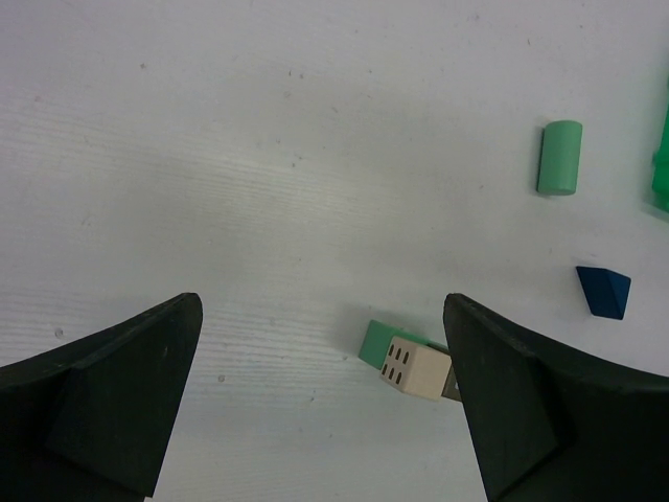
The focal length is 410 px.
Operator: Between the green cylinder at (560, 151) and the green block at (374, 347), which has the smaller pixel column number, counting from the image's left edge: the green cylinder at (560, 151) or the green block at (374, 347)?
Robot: the green block
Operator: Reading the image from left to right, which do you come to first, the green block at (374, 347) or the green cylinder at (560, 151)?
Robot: the green block
